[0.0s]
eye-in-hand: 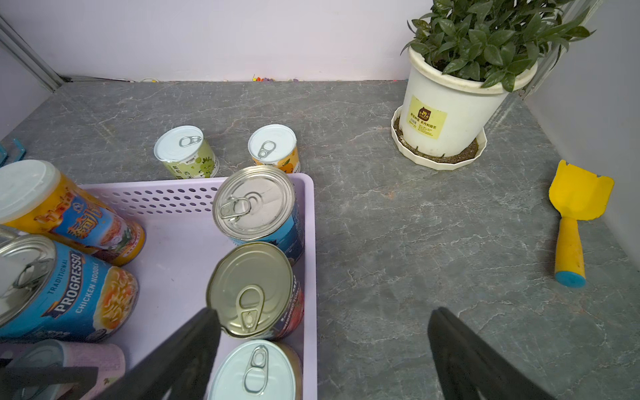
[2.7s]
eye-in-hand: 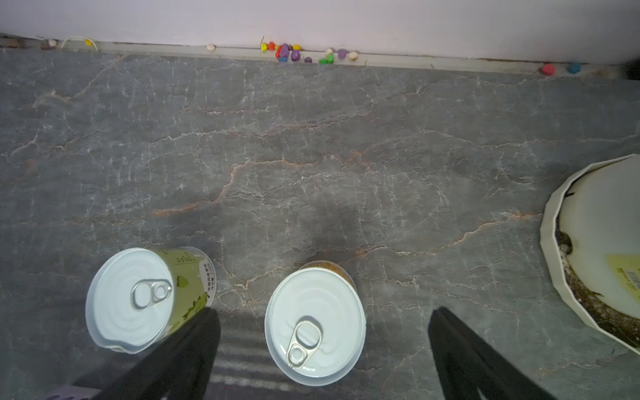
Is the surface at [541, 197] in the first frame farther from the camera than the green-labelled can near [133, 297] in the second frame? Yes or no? Yes.
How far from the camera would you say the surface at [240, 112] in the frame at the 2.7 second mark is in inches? 10.7 inches.
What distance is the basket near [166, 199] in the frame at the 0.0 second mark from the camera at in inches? 12.2 inches.
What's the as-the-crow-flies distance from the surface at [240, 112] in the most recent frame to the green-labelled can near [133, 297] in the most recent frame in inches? 7.9 inches.
